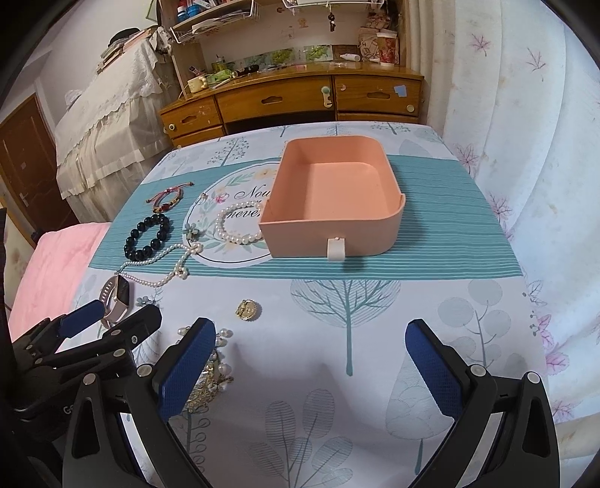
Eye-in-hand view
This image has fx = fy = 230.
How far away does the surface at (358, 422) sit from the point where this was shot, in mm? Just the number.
134
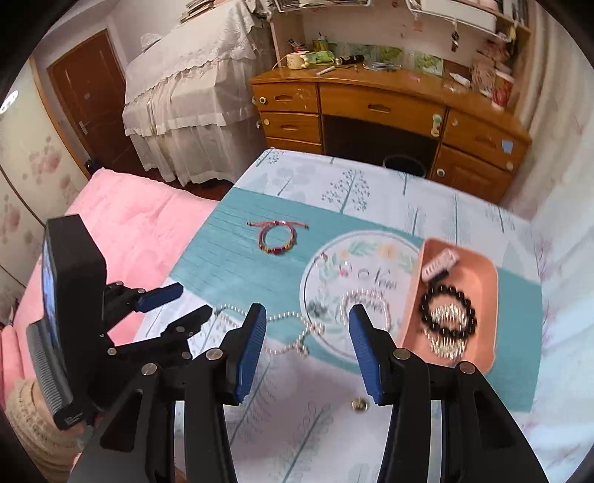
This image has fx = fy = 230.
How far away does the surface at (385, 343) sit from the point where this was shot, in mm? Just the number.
85
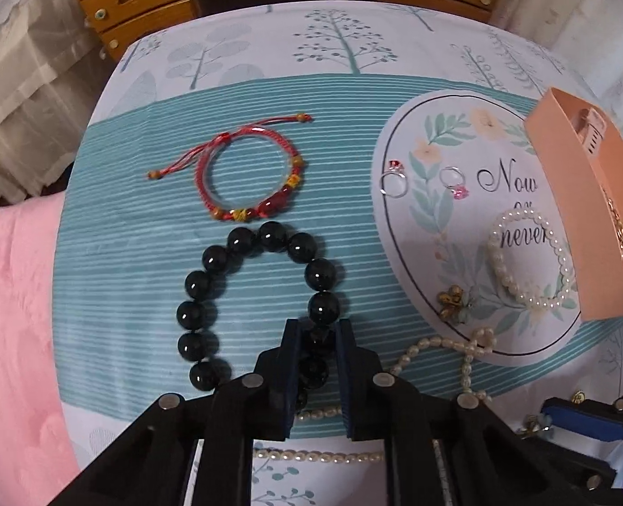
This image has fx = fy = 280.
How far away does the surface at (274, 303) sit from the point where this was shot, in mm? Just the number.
134
